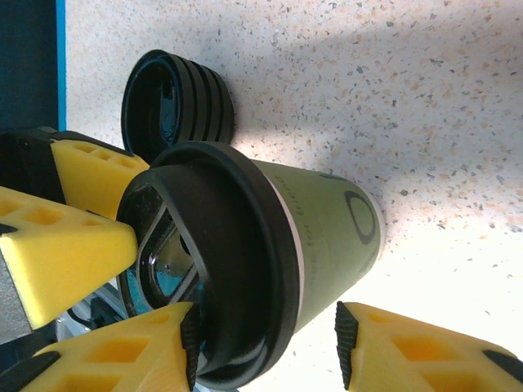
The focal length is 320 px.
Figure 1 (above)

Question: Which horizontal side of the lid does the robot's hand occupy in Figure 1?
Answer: right

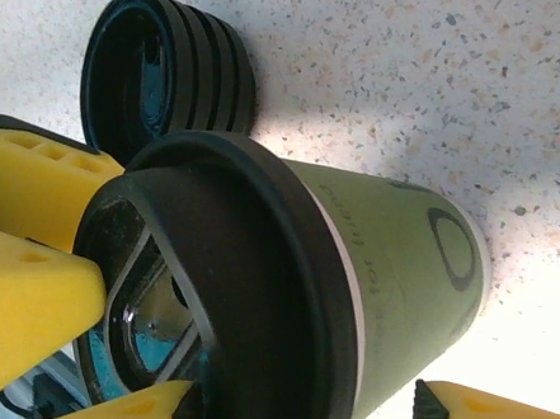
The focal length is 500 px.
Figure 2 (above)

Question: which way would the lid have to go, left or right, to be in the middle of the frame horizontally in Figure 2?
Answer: right

